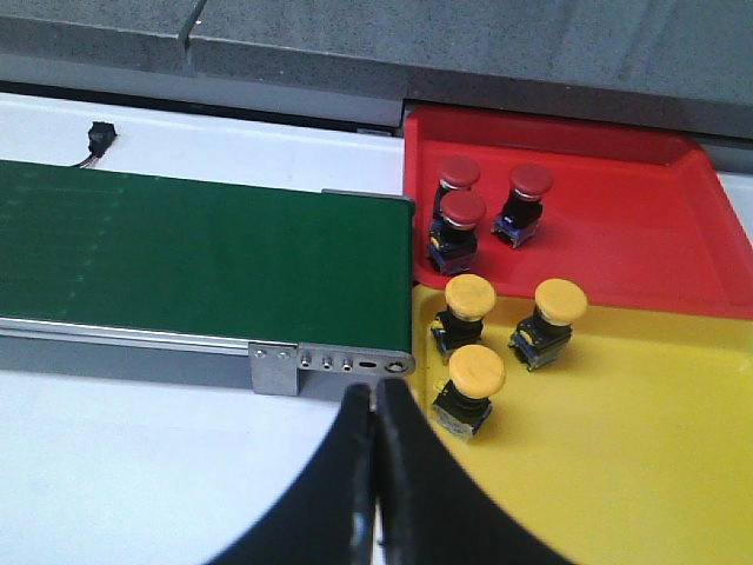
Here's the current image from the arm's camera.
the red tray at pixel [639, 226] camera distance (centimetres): 59
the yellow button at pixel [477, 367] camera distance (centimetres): 38
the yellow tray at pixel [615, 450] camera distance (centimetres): 43
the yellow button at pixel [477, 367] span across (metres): 0.04
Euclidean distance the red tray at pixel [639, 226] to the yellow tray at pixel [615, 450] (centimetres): 25
